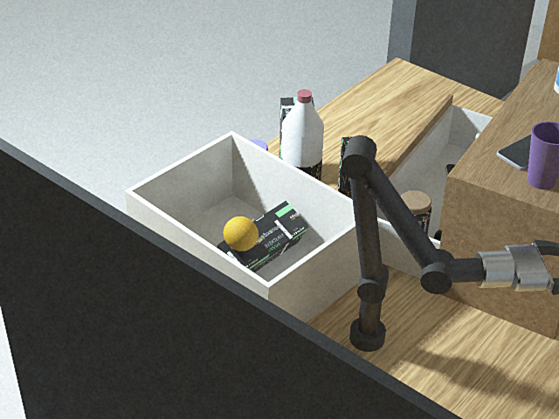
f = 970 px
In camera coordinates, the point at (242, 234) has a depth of 1.88 meters.
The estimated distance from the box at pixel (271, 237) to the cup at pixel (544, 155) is 0.58 meters.
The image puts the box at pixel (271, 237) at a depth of 1.98 meters.
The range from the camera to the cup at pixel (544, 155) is 1.71 meters.
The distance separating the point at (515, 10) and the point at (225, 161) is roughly 1.80 meters.
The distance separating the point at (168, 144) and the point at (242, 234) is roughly 1.67 meters.
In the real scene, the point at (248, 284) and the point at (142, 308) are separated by 0.31 meters, point to point.
